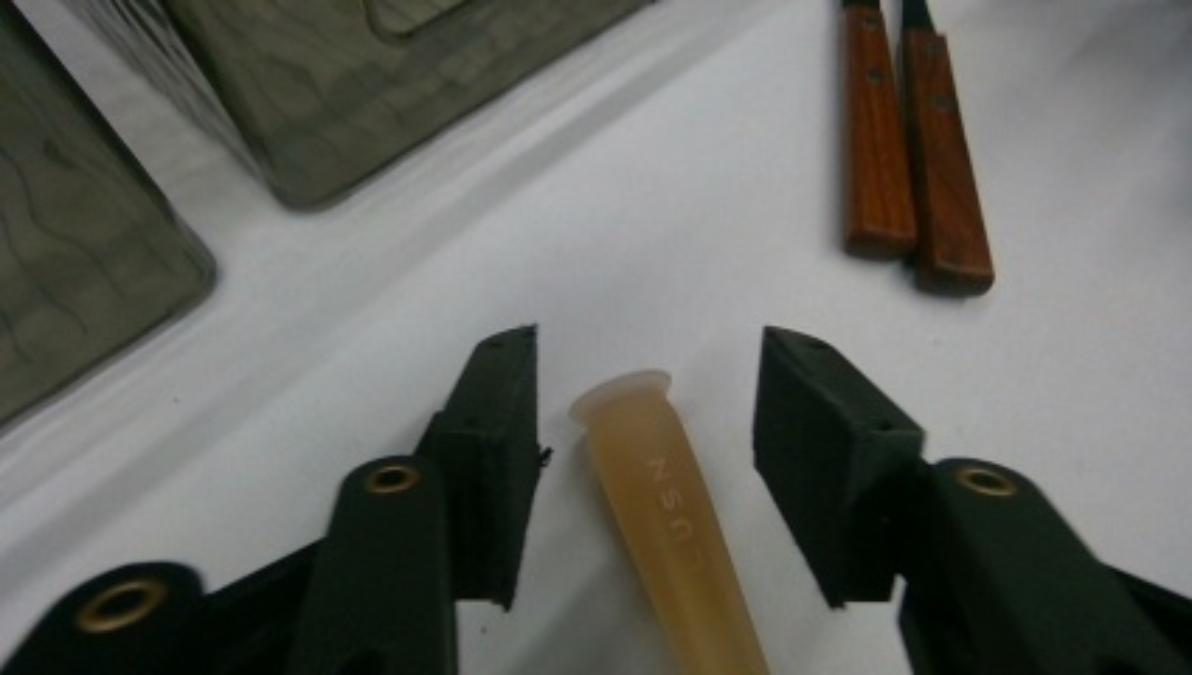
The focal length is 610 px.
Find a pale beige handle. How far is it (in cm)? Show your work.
Position in the image: (648, 471)
Edges: (627, 548), (715, 517)
Apparent span = sqrt((715 - 627)**2 + (548 - 517)**2) = 93 px
Physical span ~ 1.6 cm
Distance = focal length * physical span / apparent span = 610 * 1.6 / 93 = 10.5 cm
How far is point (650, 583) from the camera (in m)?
0.100
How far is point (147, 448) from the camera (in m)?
0.120
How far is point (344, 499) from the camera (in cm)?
6.4
